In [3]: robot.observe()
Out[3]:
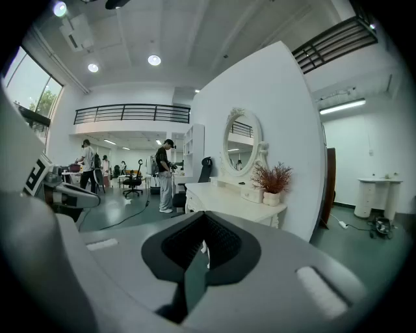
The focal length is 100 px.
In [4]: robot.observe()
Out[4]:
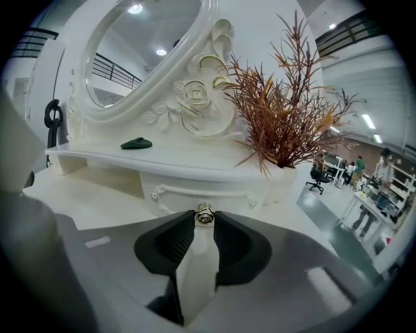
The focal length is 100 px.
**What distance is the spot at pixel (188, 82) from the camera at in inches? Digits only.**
6.5

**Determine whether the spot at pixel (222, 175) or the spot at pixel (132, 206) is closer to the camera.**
spot at pixel (222, 175)

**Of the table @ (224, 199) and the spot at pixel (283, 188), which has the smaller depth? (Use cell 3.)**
spot at pixel (283, 188)

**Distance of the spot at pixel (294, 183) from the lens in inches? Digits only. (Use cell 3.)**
18.2

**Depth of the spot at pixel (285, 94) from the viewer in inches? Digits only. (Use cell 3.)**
19.2

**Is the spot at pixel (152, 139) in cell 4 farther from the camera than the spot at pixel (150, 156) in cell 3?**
no

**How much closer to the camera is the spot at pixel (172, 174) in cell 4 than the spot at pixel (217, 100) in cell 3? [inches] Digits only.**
54.3

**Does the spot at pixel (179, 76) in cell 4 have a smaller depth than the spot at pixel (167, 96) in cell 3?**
yes

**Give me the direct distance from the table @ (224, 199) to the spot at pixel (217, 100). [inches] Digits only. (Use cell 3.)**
60.6

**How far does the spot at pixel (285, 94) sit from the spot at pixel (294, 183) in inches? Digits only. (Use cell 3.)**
23.5

